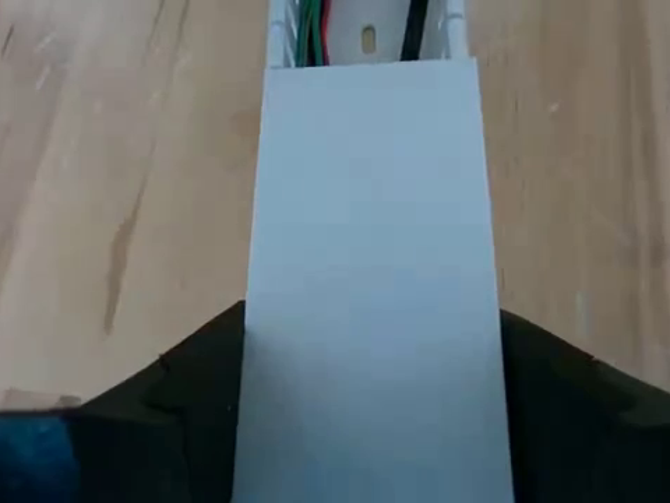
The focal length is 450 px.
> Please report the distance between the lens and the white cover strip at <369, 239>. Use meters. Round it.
Roughly 0.09 meters from the viewpoint.
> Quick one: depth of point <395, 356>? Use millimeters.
It's roughly 80 millimeters from the lens.
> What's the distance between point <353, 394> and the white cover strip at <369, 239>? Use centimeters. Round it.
Approximately 3 centimeters.
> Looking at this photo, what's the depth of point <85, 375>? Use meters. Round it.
Estimated at 0.13 meters.
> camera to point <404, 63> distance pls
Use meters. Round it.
Roughly 0.10 meters from the viewpoint.
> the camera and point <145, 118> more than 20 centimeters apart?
no
